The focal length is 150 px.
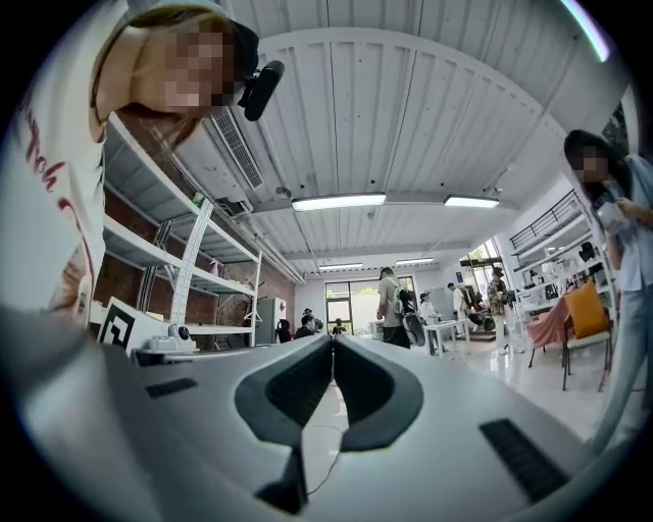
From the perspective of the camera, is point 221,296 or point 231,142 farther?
point 221,296

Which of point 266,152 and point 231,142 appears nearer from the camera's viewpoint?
point 231,142

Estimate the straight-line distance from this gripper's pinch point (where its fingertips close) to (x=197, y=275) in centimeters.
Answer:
136.1

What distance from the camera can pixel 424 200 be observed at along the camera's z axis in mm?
2145

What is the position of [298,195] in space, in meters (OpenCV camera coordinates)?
(-0.527, -1.001, 2.252)

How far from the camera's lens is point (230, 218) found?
2012 mm

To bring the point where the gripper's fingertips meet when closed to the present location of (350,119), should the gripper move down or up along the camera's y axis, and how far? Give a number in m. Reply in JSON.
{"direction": "up", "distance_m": 1.509}

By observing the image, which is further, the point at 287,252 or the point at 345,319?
the point at 345,319

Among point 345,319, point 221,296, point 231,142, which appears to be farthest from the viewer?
point 345,319

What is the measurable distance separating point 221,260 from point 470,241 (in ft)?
20.348

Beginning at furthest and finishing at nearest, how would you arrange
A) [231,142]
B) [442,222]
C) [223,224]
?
1. [442,222]
2. [223,224]
3. [231,142]

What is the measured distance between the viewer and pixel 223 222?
2102mm

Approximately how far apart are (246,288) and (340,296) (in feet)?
13.229

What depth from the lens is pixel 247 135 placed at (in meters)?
1.315

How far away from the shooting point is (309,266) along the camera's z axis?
498.2cm

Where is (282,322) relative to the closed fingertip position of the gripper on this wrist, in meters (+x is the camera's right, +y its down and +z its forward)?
(-0.774, 0.926, 2.118)

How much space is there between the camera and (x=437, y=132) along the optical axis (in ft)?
4.202

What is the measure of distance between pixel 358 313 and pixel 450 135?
16.954ft

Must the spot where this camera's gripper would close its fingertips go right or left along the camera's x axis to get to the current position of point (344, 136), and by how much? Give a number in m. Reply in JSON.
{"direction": "right", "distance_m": 0.139}

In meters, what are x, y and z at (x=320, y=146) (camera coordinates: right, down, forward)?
(-0.135, -1.320, 1.549)

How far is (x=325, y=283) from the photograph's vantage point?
5.480 metres

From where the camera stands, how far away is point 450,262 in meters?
4.781

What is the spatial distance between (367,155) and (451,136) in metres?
1.110

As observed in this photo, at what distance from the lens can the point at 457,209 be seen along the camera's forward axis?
256.9 centimetres

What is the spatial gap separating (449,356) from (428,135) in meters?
4.044

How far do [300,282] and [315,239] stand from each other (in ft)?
7.368

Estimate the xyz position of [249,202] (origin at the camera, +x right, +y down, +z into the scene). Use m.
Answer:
(-1.258, -0.870, 2.089)
